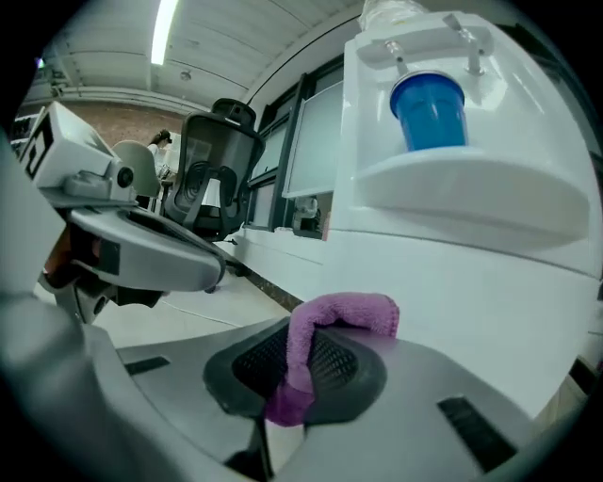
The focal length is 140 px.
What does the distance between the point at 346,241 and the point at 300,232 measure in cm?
96.7

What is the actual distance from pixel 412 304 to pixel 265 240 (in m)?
0.866

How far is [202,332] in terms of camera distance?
402 millimetres

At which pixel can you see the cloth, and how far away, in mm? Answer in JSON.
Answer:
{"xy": [343, 313], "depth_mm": 78}

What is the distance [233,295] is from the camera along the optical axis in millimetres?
759

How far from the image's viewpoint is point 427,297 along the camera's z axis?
8.3cm

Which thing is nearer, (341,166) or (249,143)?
(341,166)

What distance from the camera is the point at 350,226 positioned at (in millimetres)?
135

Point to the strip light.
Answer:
[165, 26]

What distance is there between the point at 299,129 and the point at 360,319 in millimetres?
1764

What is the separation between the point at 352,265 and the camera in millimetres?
131

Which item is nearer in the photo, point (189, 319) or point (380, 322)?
point (380, 322)

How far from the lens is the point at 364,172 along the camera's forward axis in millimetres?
115

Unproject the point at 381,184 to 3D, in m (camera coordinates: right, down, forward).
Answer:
(0.065, -0.050, 0.102)

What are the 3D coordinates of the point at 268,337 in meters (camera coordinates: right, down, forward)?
(-0.020, 0.054, 0.074)

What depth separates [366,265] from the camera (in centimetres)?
12.2

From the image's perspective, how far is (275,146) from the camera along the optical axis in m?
1.560

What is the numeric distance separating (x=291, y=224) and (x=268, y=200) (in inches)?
23.26

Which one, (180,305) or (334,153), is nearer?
(180,305)

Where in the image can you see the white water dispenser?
[489,244]
